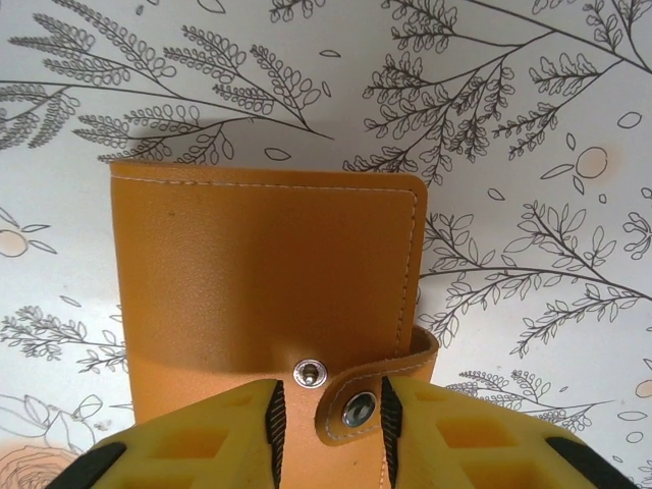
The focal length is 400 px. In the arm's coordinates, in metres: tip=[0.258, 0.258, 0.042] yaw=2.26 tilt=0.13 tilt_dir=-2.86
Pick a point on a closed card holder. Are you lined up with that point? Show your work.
Closed card holder: at (266, 276)
Where the gripper would land: (333, 389)
Error right in the picture: about -0.015 m
Error up in the picture: about 0.026 m
Picture right, in the arm's axes = (cos(yaw), sin(yaw)) = (cos(2.26), sin(2.26)) = (-0.636, 0.772)
Picture up, in the arm's axes = (-sin(yaw), cos(yaw)) = (-0.772, -0.636)
Move = error right * picture right + error up * picture up = -0.015 * (-0.636, 0.772) + 0.026 * (-0.772, -0.636) = (-0.011, -0.028) m
New position = tip + move = (0.258, 0.258) + (-0.011, -0.028) = (0.247, 0.230) m
Length of the move = sqrt((-0.011)^2 + (-0.028)^2) = 0.030 m
Lined up (within 0.02 m)? 0.030 >= 0.02, so no
